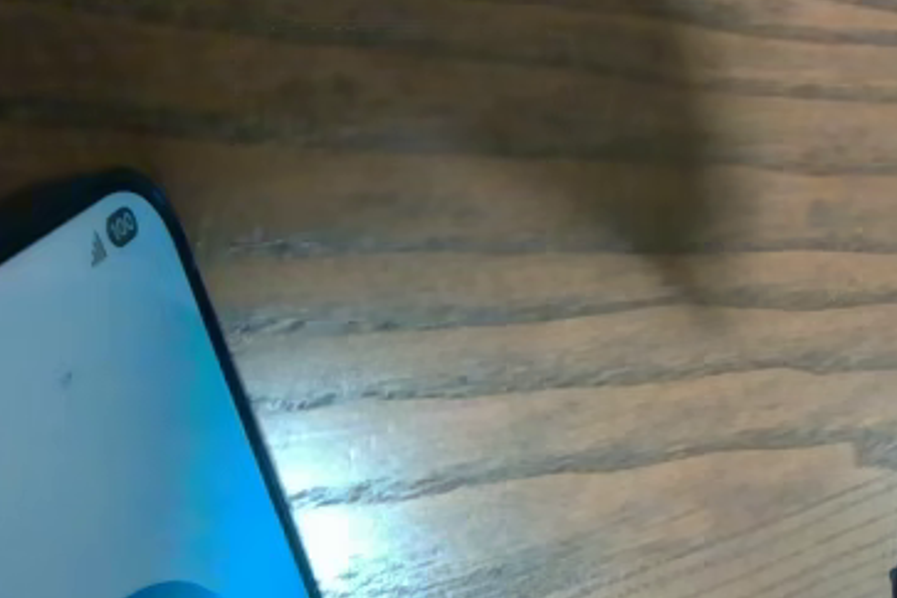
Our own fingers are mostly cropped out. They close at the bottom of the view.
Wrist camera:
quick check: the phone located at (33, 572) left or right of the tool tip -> left
